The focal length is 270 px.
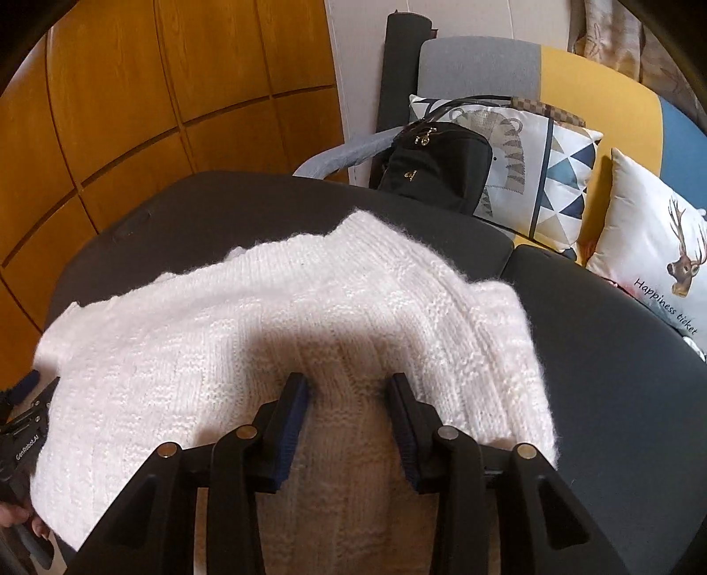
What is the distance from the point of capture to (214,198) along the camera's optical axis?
0.45 metres

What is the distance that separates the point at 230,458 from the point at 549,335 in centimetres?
21.3

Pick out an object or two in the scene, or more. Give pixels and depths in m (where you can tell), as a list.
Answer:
- black zipped bag [438,173]: 0.529 m
- table [597,354]

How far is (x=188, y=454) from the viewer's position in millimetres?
67

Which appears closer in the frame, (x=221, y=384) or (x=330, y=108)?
(x=221, y=384)

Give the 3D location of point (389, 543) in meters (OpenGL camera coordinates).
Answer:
(0.015, -0.082, -0.071)

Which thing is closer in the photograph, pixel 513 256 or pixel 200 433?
pixel 200 433

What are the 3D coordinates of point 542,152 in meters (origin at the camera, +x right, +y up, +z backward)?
(0.430, 0.353, -0.412)

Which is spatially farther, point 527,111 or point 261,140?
point 261,140

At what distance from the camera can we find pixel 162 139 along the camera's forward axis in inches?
22.92

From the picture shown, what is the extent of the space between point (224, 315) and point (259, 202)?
0.962ft

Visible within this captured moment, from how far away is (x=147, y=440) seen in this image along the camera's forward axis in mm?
99

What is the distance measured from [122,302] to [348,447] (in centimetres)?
22.2

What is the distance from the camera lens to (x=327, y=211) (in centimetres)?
32.0

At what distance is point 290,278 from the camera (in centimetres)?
17.3

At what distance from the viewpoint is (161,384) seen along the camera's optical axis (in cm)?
12.0

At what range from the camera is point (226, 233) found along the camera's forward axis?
330mm

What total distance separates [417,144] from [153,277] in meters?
0.62
